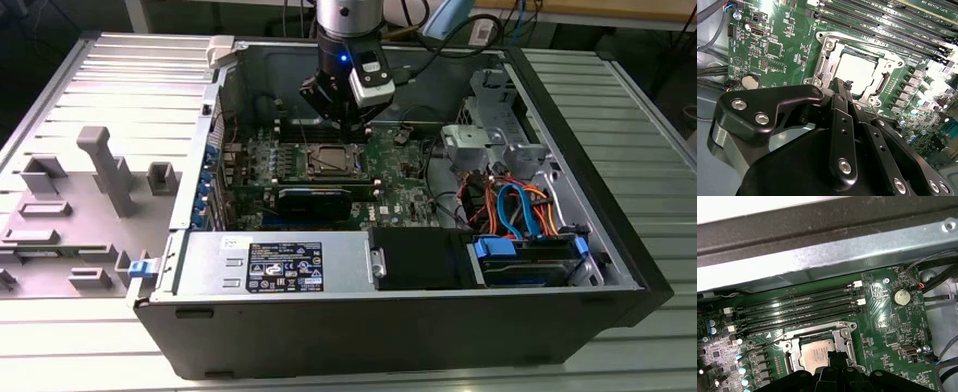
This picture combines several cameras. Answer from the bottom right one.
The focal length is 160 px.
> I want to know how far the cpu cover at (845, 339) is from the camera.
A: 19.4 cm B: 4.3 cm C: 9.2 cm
A: 19.4 cm
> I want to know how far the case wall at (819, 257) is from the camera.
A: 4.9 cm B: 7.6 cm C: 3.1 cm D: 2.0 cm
A: 4.9 cm
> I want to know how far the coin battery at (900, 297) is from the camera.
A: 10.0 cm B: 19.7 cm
B: 19.7 cm
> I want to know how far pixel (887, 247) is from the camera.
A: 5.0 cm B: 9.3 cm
A: 5.0 cm
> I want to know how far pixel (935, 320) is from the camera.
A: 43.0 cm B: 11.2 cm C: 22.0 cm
C: 22.0 cm
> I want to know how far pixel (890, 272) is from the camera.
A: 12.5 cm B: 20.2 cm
B: 20.2 cm
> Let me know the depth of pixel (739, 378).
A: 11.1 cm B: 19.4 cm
B: 19.4 cm
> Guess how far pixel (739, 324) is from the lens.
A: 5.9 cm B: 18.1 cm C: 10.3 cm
B: 18.1 cm
